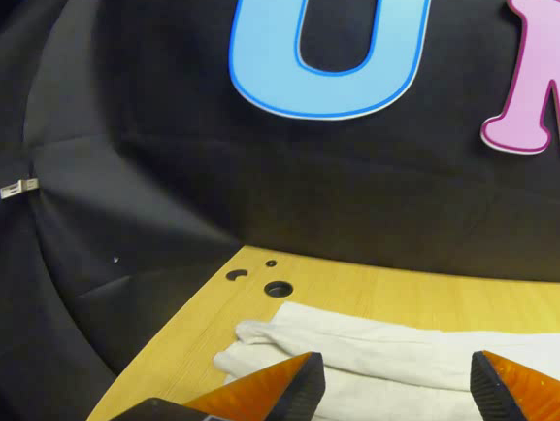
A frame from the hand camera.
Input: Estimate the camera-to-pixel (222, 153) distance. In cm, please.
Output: Close to 55.5 cm.
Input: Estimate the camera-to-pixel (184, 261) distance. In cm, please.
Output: Close to 74.2 cm.
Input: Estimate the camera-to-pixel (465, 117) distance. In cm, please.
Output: Close to 36.4 cm.
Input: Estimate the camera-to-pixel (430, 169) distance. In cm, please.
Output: Close to 43.1 cm.
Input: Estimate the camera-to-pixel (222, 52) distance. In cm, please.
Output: Close to 44.2 cm.
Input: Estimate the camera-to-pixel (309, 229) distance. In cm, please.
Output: Close to 61.0 cm.
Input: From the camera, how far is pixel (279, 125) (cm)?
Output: Its depth is about 48.2 cm.
